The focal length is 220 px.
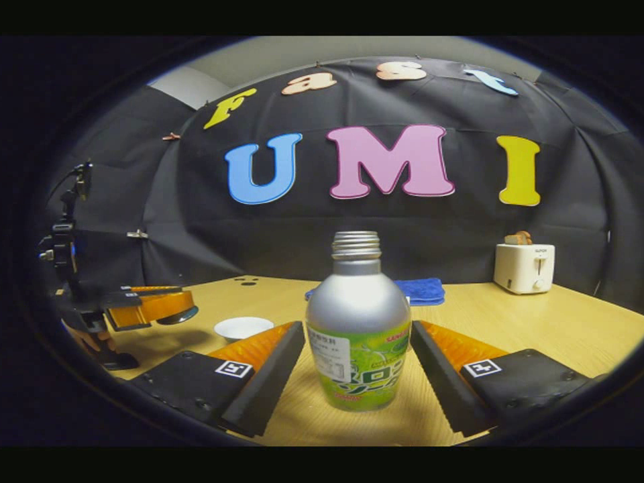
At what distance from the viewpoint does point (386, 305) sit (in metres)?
0.107

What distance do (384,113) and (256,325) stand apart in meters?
0.683

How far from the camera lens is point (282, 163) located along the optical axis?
2.070ft

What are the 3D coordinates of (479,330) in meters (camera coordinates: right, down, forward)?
(0.237, 0.158, 0.234)

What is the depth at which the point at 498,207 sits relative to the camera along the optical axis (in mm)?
434

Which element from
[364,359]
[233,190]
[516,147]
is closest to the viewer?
[364,359]

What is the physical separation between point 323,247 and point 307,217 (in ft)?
0.376

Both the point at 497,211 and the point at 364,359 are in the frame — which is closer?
the point at 364,359

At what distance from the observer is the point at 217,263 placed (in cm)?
70.0

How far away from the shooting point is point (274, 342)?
12.1 cm

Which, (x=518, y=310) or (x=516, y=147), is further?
(x=516, y=147)

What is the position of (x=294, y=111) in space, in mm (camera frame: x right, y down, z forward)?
(-117, -510, 611)

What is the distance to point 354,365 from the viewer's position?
4.13 inches

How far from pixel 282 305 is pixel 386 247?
33.0 centimetres

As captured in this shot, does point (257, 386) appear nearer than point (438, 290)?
Yes

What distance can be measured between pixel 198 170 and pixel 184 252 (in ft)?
1.279

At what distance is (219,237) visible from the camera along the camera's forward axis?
73.2cm

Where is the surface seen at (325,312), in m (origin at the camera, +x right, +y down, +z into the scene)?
(0.001, 0.044, 0.110)

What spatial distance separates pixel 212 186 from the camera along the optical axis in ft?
2.341

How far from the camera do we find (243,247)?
27.84 inches

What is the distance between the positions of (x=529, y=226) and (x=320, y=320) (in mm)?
663

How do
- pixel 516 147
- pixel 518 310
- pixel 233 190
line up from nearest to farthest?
pixel 518 310, pixel 516 147, pixel 233 190

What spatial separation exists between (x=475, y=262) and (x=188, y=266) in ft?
3.016
